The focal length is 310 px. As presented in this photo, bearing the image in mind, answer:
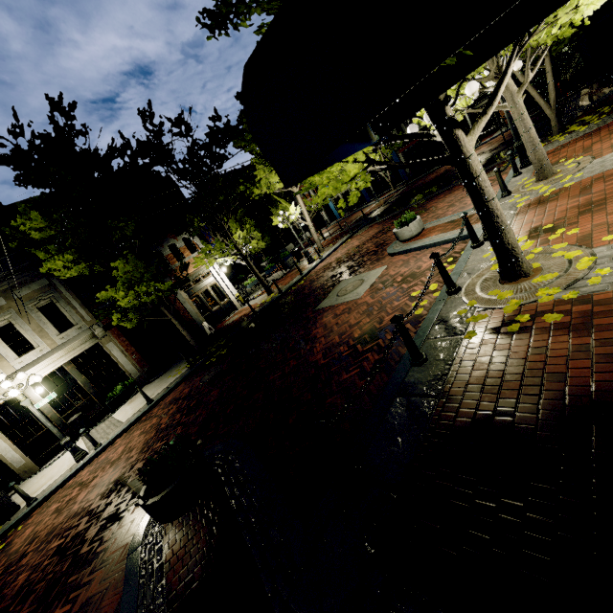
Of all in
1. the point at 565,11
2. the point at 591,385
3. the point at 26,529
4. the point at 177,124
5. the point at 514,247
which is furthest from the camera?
the point at 177,124

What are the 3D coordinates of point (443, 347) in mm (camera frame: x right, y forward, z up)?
(2042, 4555, -605)

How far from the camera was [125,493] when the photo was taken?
21.6 feet

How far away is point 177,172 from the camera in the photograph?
14.9m

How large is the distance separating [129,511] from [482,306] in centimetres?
736

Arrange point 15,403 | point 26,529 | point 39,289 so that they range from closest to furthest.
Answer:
point 26,529 < point 15,403 < point 39,289

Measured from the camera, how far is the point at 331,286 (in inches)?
471

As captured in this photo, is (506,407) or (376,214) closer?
(506,407)

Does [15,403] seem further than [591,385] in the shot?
Yes

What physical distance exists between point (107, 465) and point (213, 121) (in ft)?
53.9

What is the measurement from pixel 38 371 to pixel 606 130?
21.9 m

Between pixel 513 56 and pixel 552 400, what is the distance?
12.7 feet

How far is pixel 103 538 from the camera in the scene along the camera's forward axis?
18.2 ft

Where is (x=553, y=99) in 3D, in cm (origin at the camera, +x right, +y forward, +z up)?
(934, 1160, 785)

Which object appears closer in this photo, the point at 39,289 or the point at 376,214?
the point at 39,289

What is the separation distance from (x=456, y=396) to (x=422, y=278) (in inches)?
177

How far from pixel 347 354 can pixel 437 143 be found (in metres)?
30.5

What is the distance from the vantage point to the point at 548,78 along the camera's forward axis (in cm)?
1139

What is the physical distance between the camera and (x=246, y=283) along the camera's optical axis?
20000 mm

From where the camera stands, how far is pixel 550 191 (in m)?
7.44

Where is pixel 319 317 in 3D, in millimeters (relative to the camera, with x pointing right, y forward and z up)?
(403, 9547, -343)

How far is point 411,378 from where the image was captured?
435 cm

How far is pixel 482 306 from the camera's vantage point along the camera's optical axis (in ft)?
16.0
